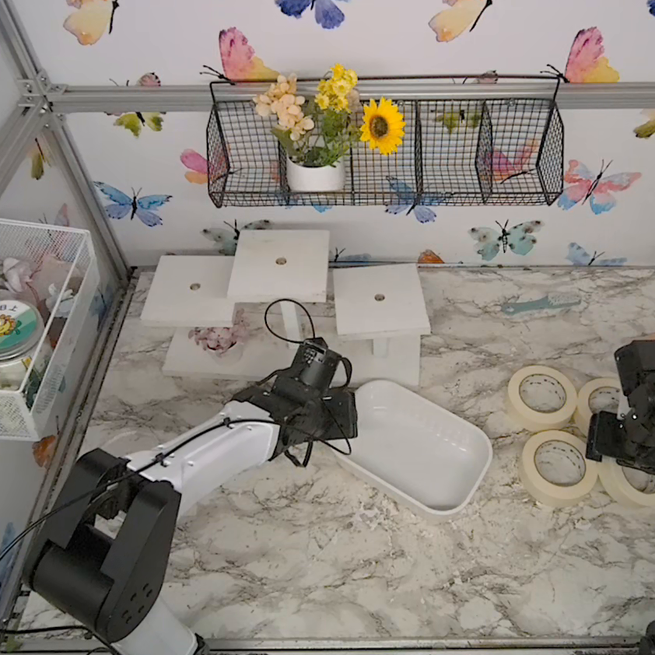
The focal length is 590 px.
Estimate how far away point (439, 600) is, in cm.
82.6
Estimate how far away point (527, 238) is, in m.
1.219
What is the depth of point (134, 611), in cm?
46.6
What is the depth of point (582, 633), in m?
0.801
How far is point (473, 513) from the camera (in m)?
0.908
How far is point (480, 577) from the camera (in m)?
0.846
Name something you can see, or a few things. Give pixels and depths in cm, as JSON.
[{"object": "pink artificial flower", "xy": [216, 338], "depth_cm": 98.8}, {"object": "artificial flower pot", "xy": [320, 122], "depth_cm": 88.0}]
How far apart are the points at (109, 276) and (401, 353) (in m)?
0.639
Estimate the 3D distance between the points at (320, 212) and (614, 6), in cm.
60.9
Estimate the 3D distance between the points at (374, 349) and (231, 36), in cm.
56.1
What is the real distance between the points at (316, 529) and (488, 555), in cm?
25.9
